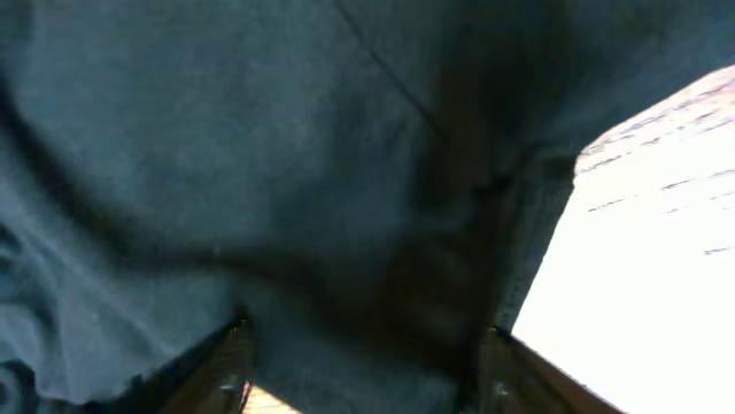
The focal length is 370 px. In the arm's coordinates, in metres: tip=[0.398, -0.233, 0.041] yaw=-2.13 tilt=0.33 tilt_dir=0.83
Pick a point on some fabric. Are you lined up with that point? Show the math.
Fabric: at (287, 159)
Where the gripper would land: (396, 277)
Offset right in the picture ≈ -0.038 m
Offset up in the picture ≈ 0.035 m
Picture right, in the arm's axes = (cos(yaw), sin(yaw)) = (cos(-2.13), sin(-2.13)) = (-0.531, -0.848)
Picture up, in the arm's axes = (-sin(yaw), cos(yaw)) = (0.848, -0.531)
Move = offset right × picture right + offset up × picture up = -0.038 × (-0.531, -0.848) + 0.035 × (0.848, -0.531) = (0.050, 0.014) m
New position = tip + move = (0.398, -0.233) + (0.050, 0.014) = (0.448, -0.219) m
Distance to move = √(0.050² + 0.014²) = 0.052 m
Lined up (within 0.02 m)? 0.052 ≥ 0.02, so no
